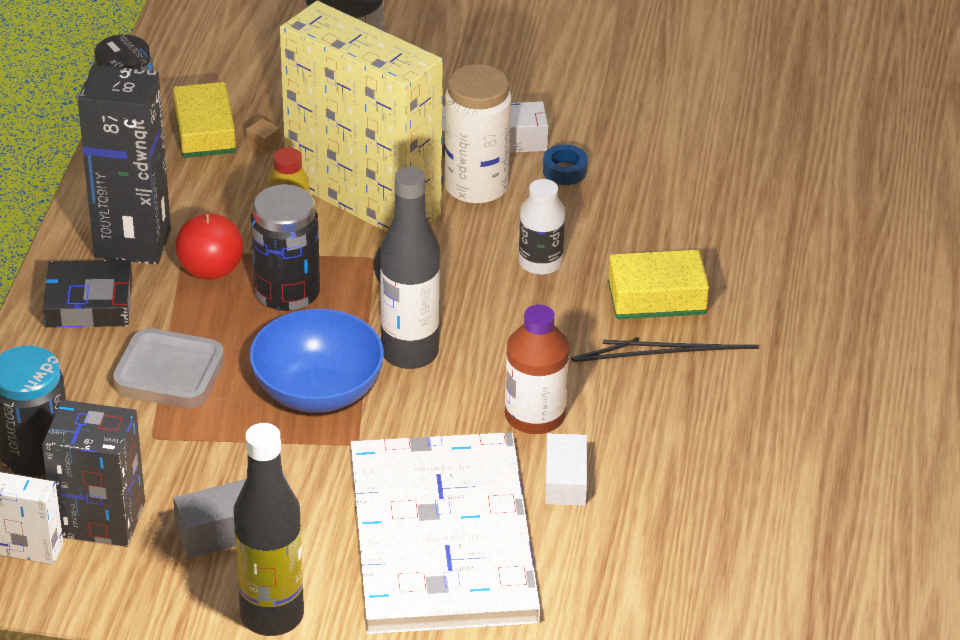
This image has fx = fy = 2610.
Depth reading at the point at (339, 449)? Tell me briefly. Its depth is about 8.6 feet.
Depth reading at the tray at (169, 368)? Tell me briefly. Its depth is about 8.8 feet.
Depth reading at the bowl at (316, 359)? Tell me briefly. Its depth is about 8.9 feet.
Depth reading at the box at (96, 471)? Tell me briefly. Its depth is about 8.0 feet.
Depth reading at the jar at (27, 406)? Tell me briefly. Its depth is about 8.2 feet.
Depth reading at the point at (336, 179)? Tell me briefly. Its depth is about 9.4 feet.
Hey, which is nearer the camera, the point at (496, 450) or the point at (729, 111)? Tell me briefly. Should be the point at (496, 450).
